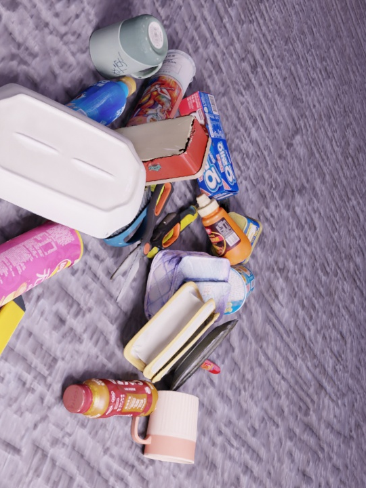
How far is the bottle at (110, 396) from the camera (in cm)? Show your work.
Opposite edges: (63, 398), (157, 398)
Actual size: about 14.2 cm
Size in pixels = 157 - 63 = 94 px
Focal length: about 620 px
Depth = focal length * actual size / size in pixels = 620 * 14.2 / 94 = 93.7 cm
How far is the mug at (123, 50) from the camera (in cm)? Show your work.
Opposite edges: (88, 46), (168, 46)
Actual size: about 13.1 cm
Size in pixels = 168 - 88 = 80 px
Depth = focal length * actual size / size in pixels = 620 * 13.1 / 80 = 101.5 cm
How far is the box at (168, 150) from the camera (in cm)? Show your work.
Opposite edges: (116, 130), (204, 169)
Actual size: about 15.1 cm
Size in pixels = sqrt((204 - 116)^2 + (169 - 130)^2) = 96 px
Depth = focal length * actual size / size in pixels = 620 * 15.1 / 96 = 97.5 cm
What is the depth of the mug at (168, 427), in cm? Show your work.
Opposite edges: (177, 391), (168, 462)
Actual size: about 11.8 cm
Size in pixels = sqrt((177 - 168)^2 + (462 - 391)^2) = 72 px
Depth = focal length * actual size / size in pixels = 620 * 11.8 / 72 = 101.6 cm
